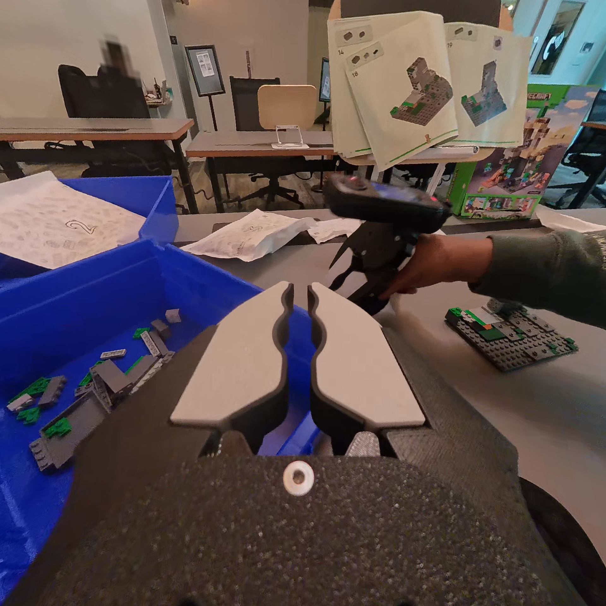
Distance of point (x=203, y=401) from the lens?
=> 6.7cm.
I'd like the distance from the camera to point (x=257, y=470).
=> 5.0cm.
Please report the distance between the lens and point (x=200, y=146).
=> 154.3cm.
Looking at this photo, is point (x=346, y=120) farther from the camera than point (x=541, y=213)? (yes/no)
=> No.
What's the straight distance from point (x=200, y=146) over to point (x=79, y=46)?
=> 337.2cm.
How far does the camera sit from point (x=570, y=203)?
=> 271.3cm.
